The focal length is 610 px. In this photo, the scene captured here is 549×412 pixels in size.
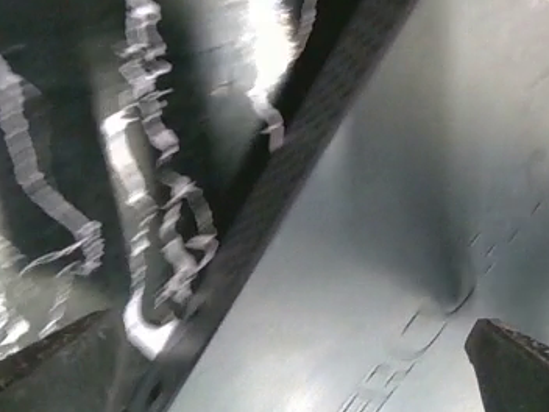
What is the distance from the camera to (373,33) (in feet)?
0.408

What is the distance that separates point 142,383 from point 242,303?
0.182 feet

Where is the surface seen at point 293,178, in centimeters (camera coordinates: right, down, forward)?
(0.4, -0.6, 13.1)

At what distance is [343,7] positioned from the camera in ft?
0.453

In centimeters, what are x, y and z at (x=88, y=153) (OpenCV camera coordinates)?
(-4.3, -1.2, 14.4)

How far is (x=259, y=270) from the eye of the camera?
13.5 cm

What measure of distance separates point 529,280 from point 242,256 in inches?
2.87

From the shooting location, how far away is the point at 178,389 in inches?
5.80

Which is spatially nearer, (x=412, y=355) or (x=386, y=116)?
(x=386, y=116)

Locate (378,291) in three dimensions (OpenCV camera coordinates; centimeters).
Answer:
(2.5, 2.0, 14.3)

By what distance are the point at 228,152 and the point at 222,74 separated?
1.9 centimetres

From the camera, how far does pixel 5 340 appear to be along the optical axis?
162mm

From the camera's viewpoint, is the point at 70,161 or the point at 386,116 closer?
the point at 386,116

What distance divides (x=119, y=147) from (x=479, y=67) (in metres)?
0.081

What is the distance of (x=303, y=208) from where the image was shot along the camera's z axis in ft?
0.425

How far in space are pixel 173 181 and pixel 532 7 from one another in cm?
8.7

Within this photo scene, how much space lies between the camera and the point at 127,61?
136 millimetres

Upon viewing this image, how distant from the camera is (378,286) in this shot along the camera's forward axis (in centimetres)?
14.2

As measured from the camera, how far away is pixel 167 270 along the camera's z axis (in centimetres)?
16.1

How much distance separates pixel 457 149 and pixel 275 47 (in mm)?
46

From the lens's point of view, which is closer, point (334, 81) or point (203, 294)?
point (334, 81)
